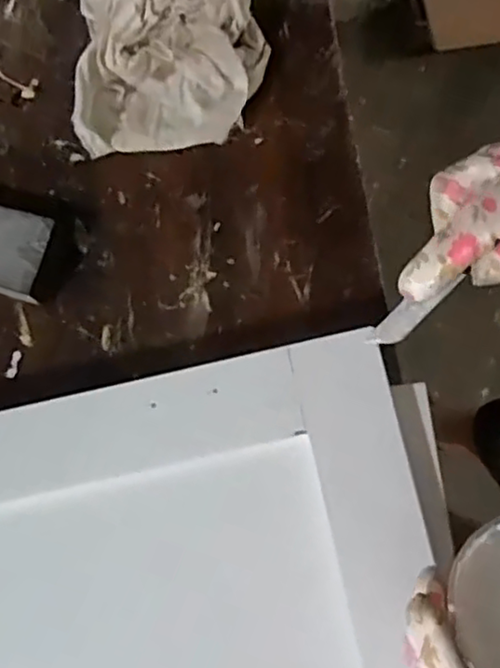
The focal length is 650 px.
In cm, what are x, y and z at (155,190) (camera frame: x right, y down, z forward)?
(-5.8, -9.0, 42.4)

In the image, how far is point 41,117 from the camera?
444mm

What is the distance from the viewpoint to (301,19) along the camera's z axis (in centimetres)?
45.3

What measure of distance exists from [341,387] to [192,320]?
117mm

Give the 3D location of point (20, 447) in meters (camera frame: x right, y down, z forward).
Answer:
(-0.112, 0.057, 0.329)

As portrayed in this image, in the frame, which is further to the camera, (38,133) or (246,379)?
(38,133)

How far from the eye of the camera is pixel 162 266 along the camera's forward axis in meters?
0.411

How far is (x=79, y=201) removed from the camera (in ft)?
1.398

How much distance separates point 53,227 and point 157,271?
0.065 metres

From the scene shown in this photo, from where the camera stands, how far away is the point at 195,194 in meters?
0.420

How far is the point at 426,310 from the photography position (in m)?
0.289

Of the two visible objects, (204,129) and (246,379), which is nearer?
(246,379)

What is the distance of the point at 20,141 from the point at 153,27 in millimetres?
114

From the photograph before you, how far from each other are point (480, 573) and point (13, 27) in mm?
438

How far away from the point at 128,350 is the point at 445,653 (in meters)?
0.251

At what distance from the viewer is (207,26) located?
403 mm

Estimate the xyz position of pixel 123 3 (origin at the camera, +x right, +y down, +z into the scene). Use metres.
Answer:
(-0.073, -0.195, 0.404)

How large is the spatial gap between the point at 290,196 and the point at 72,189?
138mm

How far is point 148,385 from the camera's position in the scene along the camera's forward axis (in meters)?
0.331

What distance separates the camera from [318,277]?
39.9 cm
